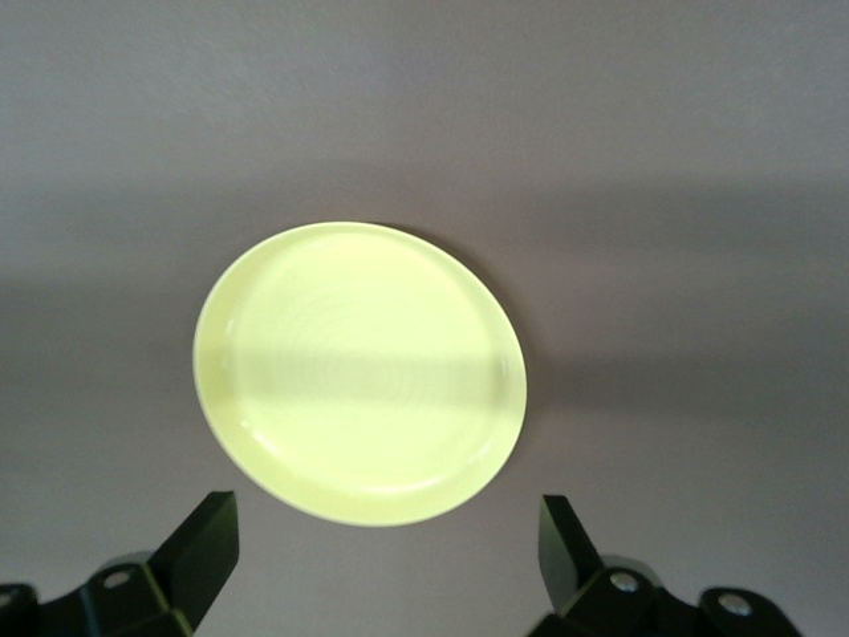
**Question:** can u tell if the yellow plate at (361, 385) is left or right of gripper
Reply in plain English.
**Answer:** Left, I think.

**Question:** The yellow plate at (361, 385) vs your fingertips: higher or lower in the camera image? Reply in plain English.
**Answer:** The yellow plate at (361, 385) is higher in the camera image.

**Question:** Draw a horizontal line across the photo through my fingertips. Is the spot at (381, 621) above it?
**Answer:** No.

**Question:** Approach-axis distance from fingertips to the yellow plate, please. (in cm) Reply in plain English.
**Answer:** Roughly 13.6 centimetres ahead of the tips.

